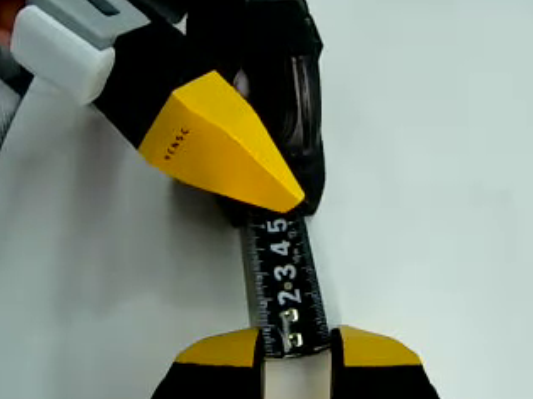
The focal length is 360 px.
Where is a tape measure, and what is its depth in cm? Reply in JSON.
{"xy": [281, 274], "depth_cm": 12.7}
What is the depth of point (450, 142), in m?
0.186
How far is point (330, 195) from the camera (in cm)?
17.0
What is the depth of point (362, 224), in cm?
16.0
